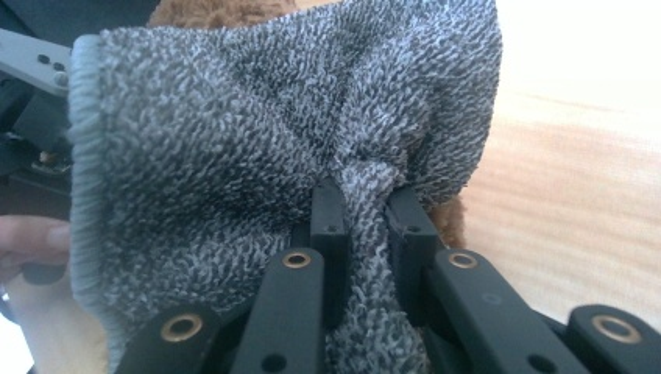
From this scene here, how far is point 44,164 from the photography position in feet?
0.572

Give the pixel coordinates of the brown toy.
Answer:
(226, 11)

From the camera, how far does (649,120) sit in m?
0.185

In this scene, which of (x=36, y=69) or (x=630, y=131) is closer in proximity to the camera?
(x=36, y=69)

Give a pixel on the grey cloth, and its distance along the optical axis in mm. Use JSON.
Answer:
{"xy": [273, 139], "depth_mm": 93}

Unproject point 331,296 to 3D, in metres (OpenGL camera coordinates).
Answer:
(0.000, -0.025, -0.078)

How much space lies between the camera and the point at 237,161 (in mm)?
88

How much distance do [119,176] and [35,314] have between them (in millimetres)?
261

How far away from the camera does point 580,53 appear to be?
238 millimetres

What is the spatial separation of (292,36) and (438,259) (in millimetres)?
75

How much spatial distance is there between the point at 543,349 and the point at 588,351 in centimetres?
1.2

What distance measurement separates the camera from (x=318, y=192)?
0.095 metres

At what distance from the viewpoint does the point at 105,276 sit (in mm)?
83

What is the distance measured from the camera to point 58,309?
24.5cm

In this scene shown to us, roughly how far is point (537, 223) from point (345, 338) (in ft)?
0.449

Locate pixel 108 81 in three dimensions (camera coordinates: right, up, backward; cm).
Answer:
(-5.0, 2.4, -7.6)

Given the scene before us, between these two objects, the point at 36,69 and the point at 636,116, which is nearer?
the point at 36,69

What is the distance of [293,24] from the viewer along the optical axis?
102 millimetres

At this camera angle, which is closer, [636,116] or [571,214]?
[571,214]
